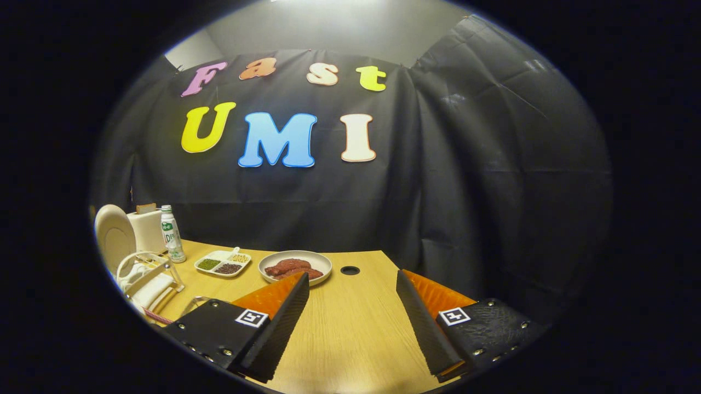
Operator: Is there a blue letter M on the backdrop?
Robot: Yes, there is.
Operator: how far away is the spot @ <296, 266> from the camera in this shot
(Unit: inches) Answer in JSON.
Robot: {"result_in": 16.9}
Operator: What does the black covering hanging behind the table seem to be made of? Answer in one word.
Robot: Fabric
Operator: Camera distance of the surface at <419, 158>? (Unit: inches) Answer in JSON.
Robot: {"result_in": 32.7}
Operator: How much is the distance from the surface at <487, 123> to the spot @ <296, 266>? (Unit: inches) Answer in JSON.
Robot: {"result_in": 33.5}
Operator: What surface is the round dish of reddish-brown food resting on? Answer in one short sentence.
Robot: It is resting on a light wood-coloured table.
